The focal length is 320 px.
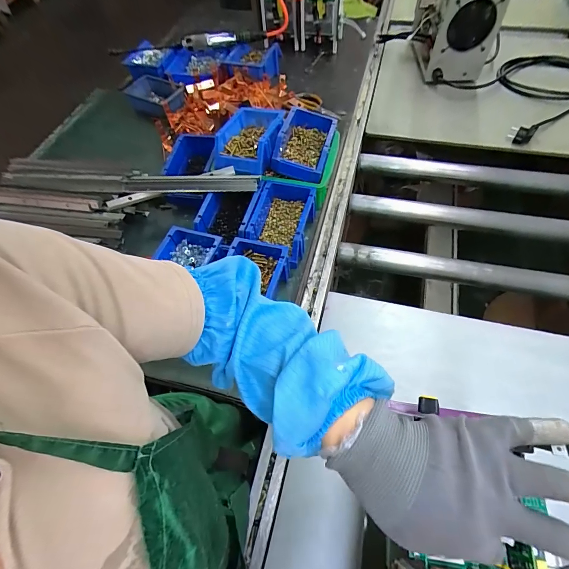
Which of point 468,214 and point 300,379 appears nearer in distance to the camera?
point 300,379

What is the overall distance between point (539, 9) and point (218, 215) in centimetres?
124.7

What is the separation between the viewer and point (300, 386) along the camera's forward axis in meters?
0.218

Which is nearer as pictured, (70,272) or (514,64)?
(70,272)

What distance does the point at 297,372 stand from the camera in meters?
0.226

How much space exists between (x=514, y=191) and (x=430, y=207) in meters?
0.270

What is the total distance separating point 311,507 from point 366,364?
319 millimetres

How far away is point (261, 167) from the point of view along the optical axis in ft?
2.179

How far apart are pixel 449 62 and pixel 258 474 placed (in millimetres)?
1082

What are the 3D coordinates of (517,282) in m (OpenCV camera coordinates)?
(0.458, -0.003, 0.616)

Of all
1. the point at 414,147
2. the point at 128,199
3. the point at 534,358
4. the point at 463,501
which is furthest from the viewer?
the point at 414,147

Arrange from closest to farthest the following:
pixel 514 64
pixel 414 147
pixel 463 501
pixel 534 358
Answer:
pixel 463 501 < pixel 534 358 < pixel 414 147 < pixel 514 64

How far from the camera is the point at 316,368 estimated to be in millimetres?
224

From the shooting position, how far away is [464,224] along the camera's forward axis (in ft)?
2.387

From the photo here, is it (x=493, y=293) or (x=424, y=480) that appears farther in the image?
(x=493, y=293)

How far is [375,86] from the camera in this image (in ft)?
3.219

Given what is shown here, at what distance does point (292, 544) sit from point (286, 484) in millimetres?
70

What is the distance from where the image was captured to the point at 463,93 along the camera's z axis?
35.89 inches

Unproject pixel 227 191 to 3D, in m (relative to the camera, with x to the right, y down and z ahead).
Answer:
(-0.111, -0.182, 0.655)

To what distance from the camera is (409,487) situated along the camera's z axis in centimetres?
19.7

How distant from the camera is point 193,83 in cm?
95.2

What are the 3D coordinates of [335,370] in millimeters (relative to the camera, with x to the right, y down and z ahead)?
(36, 60, 221)

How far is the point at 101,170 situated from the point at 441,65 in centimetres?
91.4
